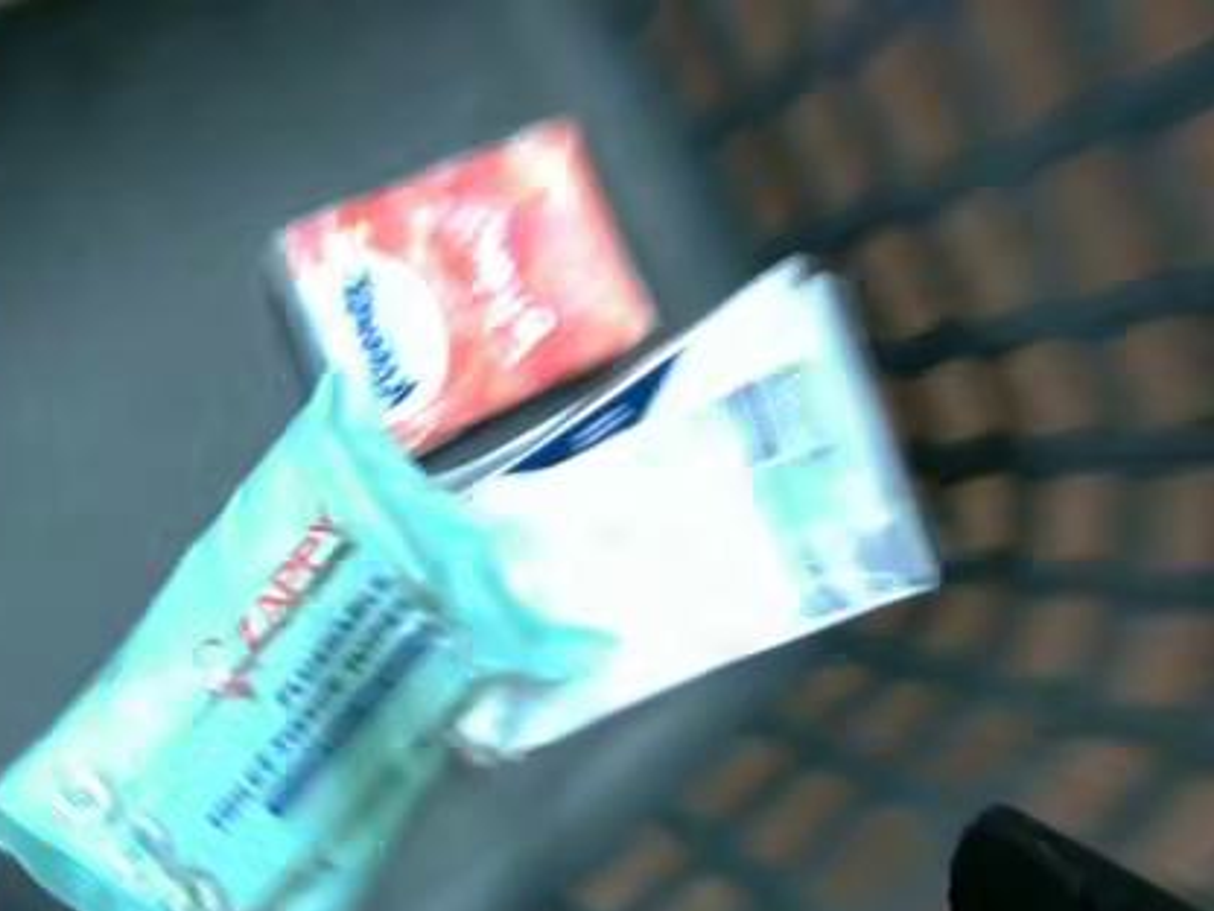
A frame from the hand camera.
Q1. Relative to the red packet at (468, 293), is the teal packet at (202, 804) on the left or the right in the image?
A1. Left.

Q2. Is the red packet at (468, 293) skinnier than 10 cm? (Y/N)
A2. Y.

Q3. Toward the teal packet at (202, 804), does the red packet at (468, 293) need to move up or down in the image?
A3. Down.

